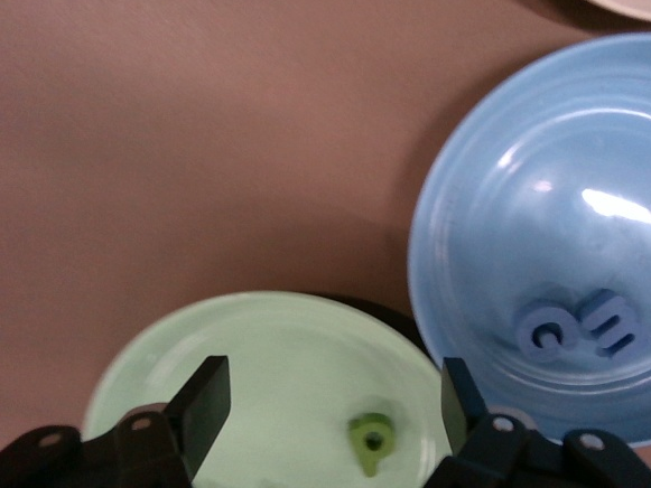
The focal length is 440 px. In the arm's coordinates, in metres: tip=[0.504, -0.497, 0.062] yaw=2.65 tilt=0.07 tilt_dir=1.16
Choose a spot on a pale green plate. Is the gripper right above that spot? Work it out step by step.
Pale green plate: at (315, 364)
Where the gripper would land: (341, 328)
Gap right in the picture ≈ -0.015 m
Gap up in the picture ≈ -0.024 m
Picture right, in the arm's axes = (cos(yaw), sin(yaw)) = (cos(2.65), sin(2.65)) = (-0.882, 0.472)
Picture up, in the arm's axes = (-sin(yaw), cos(yaw)) = (-0.472, -0.882)
Move = gap right × picture right + gap up × picture up = -0.015 × (-0.882, 0.472) + (-0.024) × (-0.472, -0.882) = (0.025, 0.014) m
Target = tip + move = (0.504, -0.497) + (0.025, 0.014) = (0.529, -0.483) m
Distance to move = √(0.025² + 0.014²) = 0.029 m
Lined up (within 0.02 m)? 0.029 ≥ 0.02, so no
